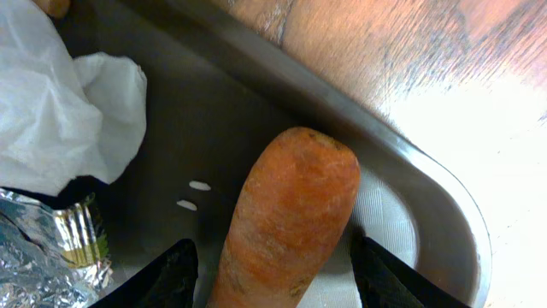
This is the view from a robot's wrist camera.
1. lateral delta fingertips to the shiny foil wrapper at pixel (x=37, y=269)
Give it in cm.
8.8 to the left
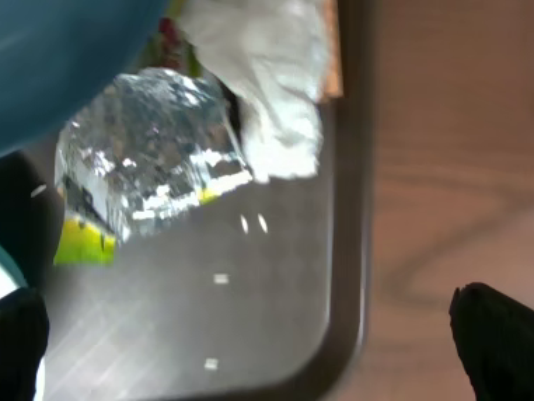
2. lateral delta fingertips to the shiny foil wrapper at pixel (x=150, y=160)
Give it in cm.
4.1 to the left
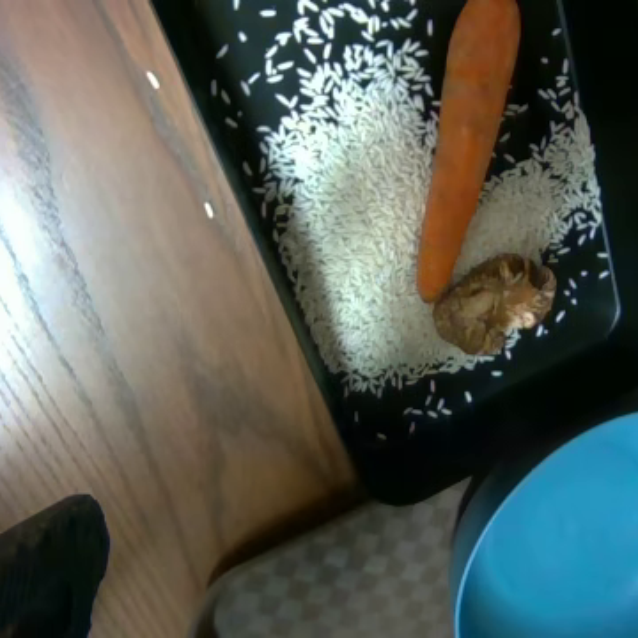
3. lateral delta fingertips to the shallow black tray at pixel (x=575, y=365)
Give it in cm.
11.1 to the right
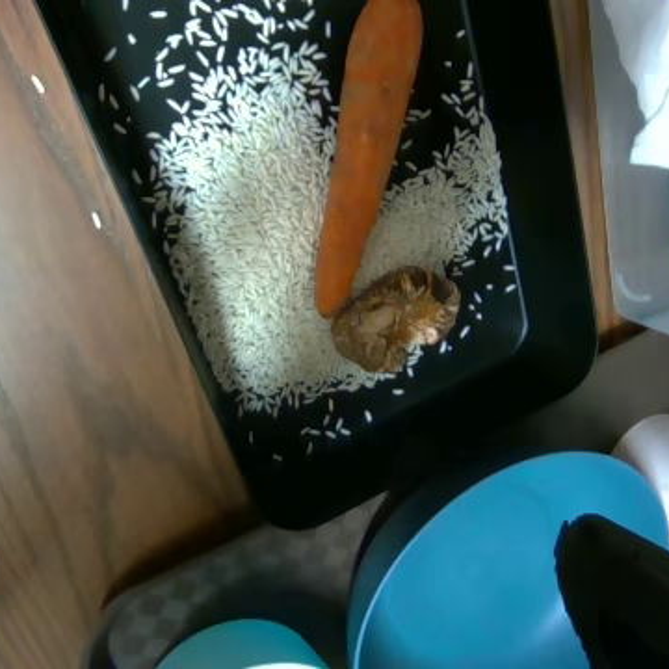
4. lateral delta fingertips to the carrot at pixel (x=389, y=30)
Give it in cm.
4.4 to the right
